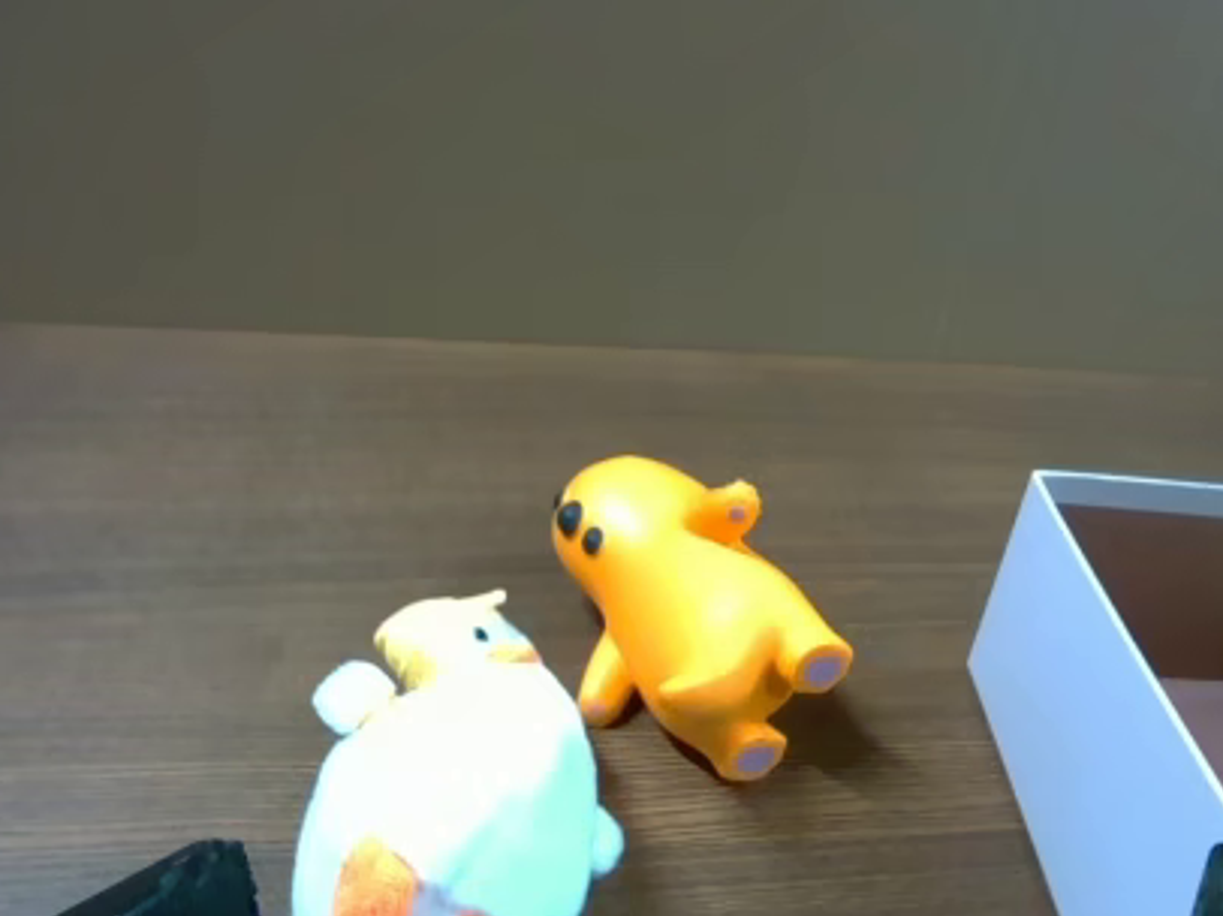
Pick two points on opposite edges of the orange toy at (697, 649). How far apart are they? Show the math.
Actual size ≈ 13.0 cm
Edge pixels: (588, 468), (770, 770)
Size in pixels = √((770 - 588)² + (770 - 468)²) = 353 px
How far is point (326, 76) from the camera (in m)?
0.502
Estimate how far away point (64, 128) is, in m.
0.497
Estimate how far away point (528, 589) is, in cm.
40.5
